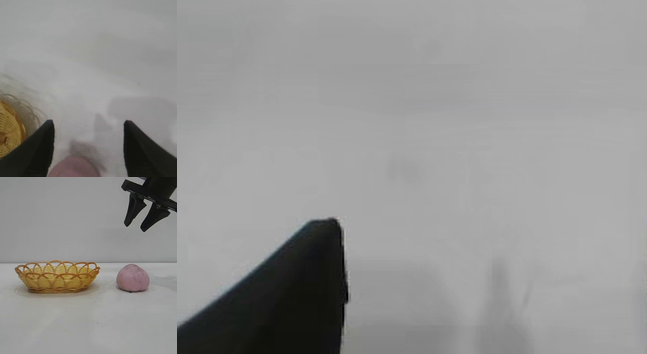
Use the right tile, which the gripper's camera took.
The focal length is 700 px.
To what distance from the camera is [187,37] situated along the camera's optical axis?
0.302m

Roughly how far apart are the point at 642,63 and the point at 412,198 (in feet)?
0.361

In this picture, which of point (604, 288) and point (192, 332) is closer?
point (192, 332)

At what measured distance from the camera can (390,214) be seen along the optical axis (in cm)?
27.6

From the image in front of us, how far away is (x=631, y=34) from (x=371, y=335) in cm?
15.9

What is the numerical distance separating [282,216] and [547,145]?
0.106m

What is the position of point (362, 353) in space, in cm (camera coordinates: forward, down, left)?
(26.6, 6.3, 1.7)

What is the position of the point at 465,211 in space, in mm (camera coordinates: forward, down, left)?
(274, 13, -21)

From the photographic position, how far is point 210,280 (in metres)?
0.277

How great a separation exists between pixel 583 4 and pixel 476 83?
0.059m

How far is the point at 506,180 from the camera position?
10.84 inches

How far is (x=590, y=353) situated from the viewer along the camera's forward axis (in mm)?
258

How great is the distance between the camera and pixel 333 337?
0.122 meters

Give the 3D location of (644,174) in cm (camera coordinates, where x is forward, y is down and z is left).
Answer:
(27.1, 0.0, -9.2)

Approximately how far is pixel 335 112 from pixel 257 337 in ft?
0.674

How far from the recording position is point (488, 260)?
0.269 metres

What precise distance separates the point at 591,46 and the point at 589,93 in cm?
2.1

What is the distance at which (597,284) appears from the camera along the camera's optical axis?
263 millimetres

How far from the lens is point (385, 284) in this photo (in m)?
0.271

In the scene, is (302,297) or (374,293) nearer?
(302,297)

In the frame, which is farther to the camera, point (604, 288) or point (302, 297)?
point (604, 288)
